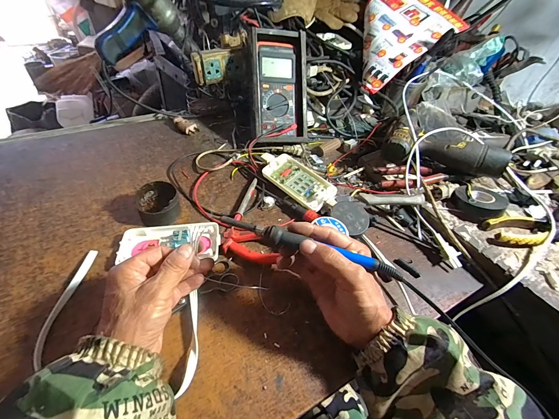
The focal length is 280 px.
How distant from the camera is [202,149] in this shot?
0.56 meters

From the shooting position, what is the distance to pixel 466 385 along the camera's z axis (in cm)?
25.5

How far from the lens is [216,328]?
1.067 feet

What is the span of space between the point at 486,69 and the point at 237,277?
2.777ft

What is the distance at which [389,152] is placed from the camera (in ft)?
1.68

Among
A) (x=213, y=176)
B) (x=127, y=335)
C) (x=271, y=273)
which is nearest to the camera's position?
(x=127, y=335)

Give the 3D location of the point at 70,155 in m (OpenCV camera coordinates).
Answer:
(-0.368, -0.095, 0.501)

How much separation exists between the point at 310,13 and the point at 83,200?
65.0cm

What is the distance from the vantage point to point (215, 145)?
576 mm

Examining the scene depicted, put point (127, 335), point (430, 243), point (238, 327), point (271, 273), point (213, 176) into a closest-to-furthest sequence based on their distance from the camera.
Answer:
point (127, 335)
point (238, 327)
point (271, 273)
point (430, 243)
point (213, 176)

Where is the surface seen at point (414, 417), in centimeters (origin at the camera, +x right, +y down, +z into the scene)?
(13.0, 20.1, 27.5)

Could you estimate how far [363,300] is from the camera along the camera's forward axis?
274mm

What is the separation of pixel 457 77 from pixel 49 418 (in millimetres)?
877

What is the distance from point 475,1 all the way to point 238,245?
3.465 feet

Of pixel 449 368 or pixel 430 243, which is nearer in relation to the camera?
pixel 449 368

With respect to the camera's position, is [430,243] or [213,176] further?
[213,176]

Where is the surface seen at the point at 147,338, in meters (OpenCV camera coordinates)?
(-0.114, 0.111, 0.245)

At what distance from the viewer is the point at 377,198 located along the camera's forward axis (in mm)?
457

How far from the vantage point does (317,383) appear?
11.73 inches

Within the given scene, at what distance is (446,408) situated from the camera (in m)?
0.26

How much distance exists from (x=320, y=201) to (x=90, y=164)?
1.313 ft

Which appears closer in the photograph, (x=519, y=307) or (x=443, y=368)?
(x=443, y=368)
